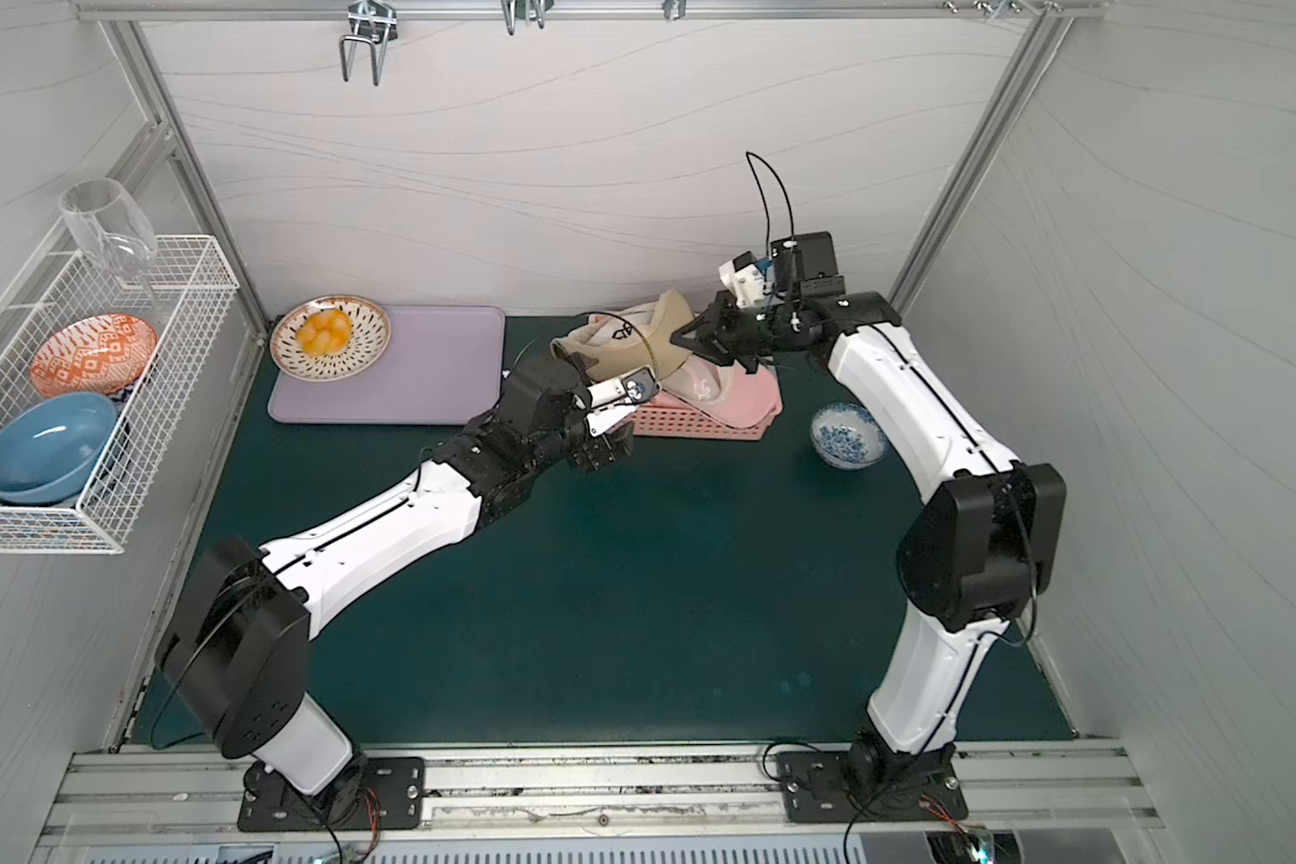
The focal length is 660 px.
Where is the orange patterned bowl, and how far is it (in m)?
(106, 352), 0.729 m
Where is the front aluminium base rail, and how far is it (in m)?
(653, 795), 0.762 m
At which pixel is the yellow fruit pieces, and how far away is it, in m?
(328, 332), 1.159 m
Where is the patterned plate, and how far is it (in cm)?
(320, 341), 114.9 cm
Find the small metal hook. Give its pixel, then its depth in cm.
(675, 6), 79.3 cm
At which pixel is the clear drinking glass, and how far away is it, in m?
(124, 239), 0.699 m
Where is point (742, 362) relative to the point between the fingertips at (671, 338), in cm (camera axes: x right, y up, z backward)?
7.6, -3.4, 6.7
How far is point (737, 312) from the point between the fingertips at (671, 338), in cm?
11.4
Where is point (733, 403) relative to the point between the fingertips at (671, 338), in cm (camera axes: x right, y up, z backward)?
11.9, -9.1, -13.0
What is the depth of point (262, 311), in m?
1.229
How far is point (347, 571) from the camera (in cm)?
47.9
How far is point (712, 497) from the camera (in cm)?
100.0
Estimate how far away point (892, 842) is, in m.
0.726
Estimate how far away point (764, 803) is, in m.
0.749
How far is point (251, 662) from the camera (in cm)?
43.3
